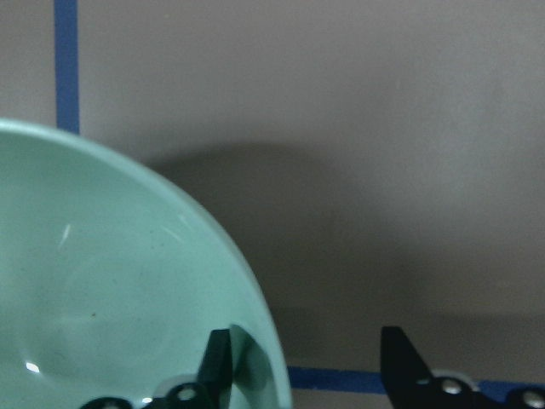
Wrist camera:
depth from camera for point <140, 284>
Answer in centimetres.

Roughly 16.4 cm.

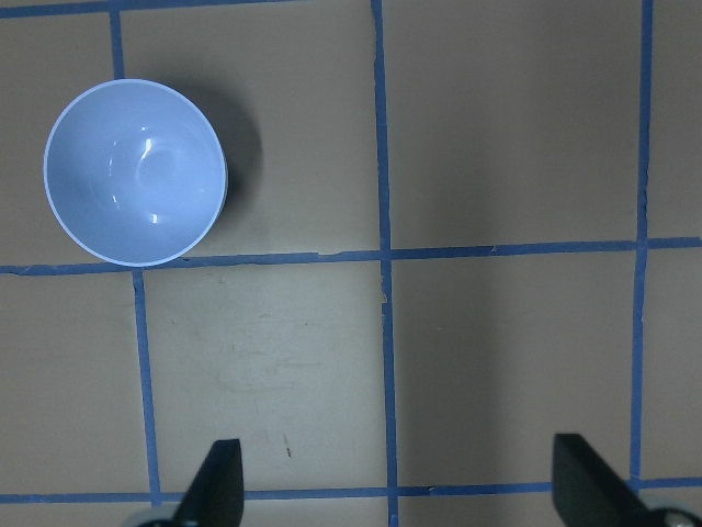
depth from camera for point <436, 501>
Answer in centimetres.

Roughly 51.4 cm.

